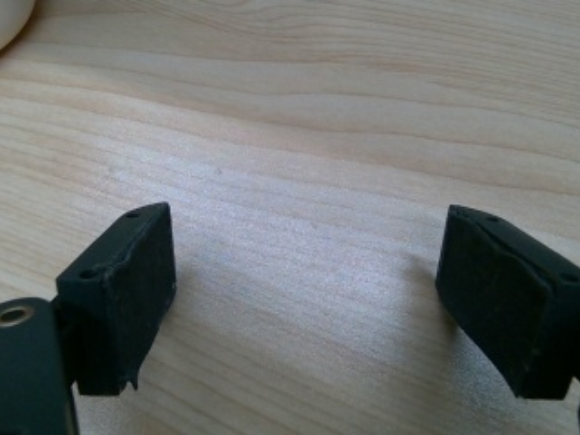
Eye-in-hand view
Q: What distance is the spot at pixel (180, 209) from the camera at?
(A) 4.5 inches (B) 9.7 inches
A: (A) 4.5 inches
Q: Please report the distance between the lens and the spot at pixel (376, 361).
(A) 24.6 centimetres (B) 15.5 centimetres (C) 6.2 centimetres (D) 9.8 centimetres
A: (D) 9.8 centimetres
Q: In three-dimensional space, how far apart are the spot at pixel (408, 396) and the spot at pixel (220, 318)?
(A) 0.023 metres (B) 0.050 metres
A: (B) 0.050 metres
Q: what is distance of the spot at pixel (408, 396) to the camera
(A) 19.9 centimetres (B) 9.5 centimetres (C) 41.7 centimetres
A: (B) 9.5 centimetres
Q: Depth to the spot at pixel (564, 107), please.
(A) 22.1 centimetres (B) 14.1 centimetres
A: (B) 14.1 centimetres
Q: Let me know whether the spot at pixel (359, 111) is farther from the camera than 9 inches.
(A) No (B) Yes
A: (A) No
